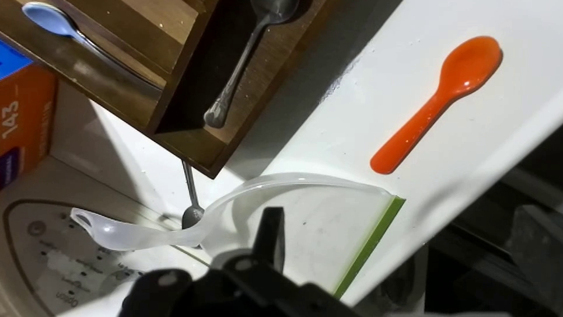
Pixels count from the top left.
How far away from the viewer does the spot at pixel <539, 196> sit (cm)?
approx. 119.1cm

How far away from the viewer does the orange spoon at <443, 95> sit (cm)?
approx. 33.1cm

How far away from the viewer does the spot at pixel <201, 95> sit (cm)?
approx. 41.4cm

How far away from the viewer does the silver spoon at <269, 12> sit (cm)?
approx. 33.6cm

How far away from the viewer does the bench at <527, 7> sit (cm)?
approx. 28.6cm

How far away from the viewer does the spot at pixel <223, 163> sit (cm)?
approx. 39.5cm

